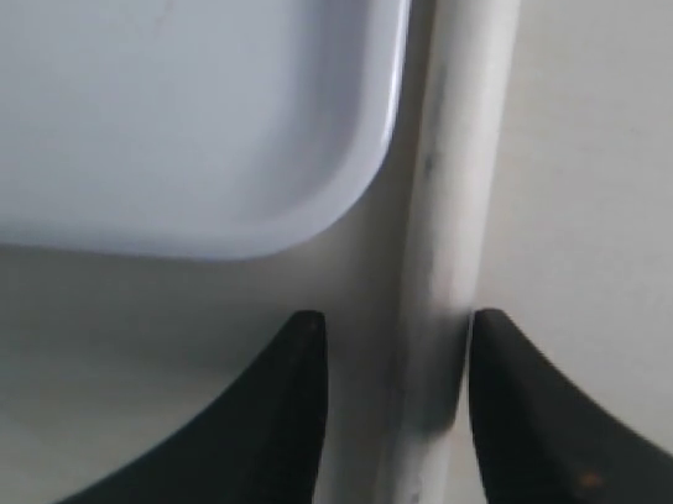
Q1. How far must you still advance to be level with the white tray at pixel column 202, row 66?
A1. about 0.4 in

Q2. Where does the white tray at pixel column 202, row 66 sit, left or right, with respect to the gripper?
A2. left

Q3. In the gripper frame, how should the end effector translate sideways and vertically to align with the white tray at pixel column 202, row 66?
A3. 1.4 in left, then 2.2 in up

